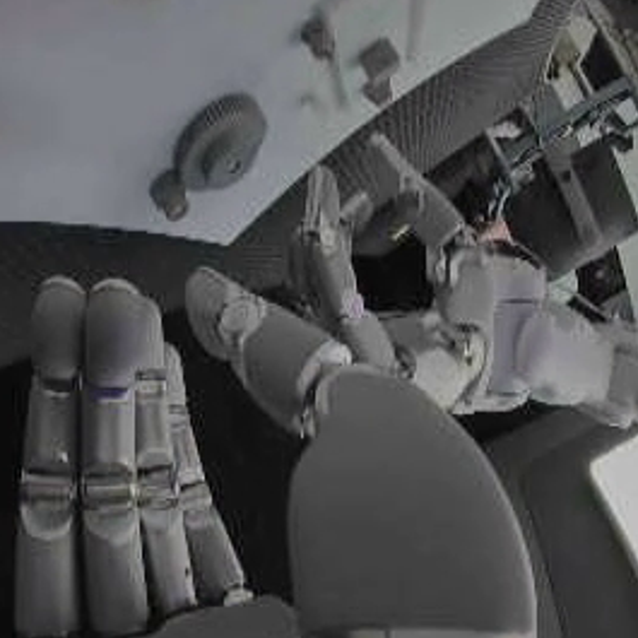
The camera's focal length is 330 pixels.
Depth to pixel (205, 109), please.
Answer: Estimated at 16.5 cm.
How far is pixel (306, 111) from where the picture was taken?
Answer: 23.6 cm.
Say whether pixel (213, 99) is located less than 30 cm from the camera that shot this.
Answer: Yes.
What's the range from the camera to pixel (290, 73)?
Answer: Estimated at 18.6 cm.
